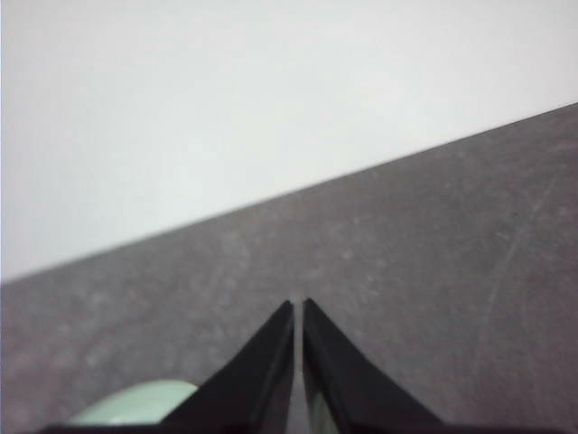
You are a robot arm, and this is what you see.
nearer item, the spot at (261,295) vs the green plate seen at (144,403): the green plate seen at (144,403)
farthest of the spot at (214,179) and the spot at (9,391): the spot at (214,179)
the spot at (141,323) observed depth: 0.52m
depth at the spot at (515,252): 0.39m
farthest of the spot at (396,411) and the spot at (265,268): the spot at (265,268)
